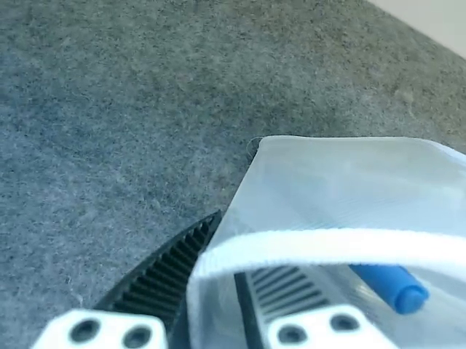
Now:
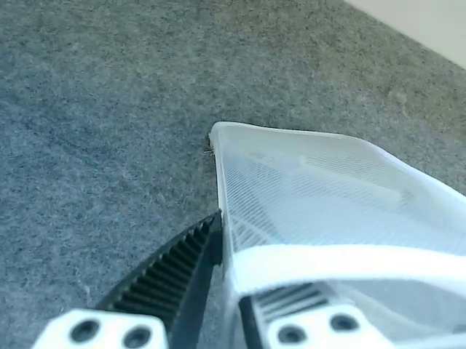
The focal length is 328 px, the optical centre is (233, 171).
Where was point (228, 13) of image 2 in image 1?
[229, 4]
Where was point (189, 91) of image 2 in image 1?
[186, 90]
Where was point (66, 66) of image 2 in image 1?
[57, 63]
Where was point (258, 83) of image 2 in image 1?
[259, 81]
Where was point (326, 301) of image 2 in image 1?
on the gripper
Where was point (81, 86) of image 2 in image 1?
[73, 84]
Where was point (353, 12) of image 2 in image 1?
[361, 4]
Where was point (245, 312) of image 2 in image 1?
on the gripper
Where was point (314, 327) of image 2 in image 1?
on the gripper
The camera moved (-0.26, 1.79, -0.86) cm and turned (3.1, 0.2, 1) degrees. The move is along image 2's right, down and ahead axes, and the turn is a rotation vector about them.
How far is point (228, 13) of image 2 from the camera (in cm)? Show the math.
Match in image 1: (229, 4)
Lens distortion: small
With the camera's turn undone = (229, 4) rotated by (-3.1, -0.2, -1) degrees = (225, 26)
Disparity in y = 26 − 13 = 13 px
Pixels from centre = 26 − 171 = -145 px
Depth = (focal length × move down − pixels from centre × move ahead) / disparity = (328 × 1.79 − (-145) × (-0.86)) / 13 = (587.12 − 124.7) / 13 = 462.42 / 13 = 35.6 cm
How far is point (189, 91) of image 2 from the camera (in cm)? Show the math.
Match in image 1: (186, 90)
Lens distortion: small
With the camera's turn undone = (186, 90) rotated by (-3.1, -0.2, -1) degrees = (184, 109)
Disparity in y = 109 − 91 = 18 px
Pixels from centre = 109 − 171 = -62 px
Depth = (focal length × move down − pixels from centre × move ahead) / disparity = (328 × 1.79 − (-62) × (-0.86)) / 18 = (587.12 − 53.32) / 18 = 533.8 / 18 = 29.7 cm
